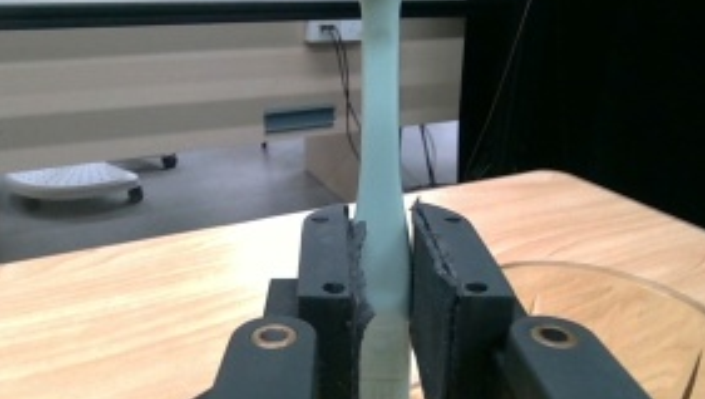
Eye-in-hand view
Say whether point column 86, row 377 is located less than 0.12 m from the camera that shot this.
Nope.
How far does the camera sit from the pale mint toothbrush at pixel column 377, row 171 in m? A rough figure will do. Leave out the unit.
0.10
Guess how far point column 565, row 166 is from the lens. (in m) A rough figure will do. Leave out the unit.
1.56
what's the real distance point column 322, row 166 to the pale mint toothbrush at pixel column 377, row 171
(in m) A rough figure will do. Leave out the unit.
2.11
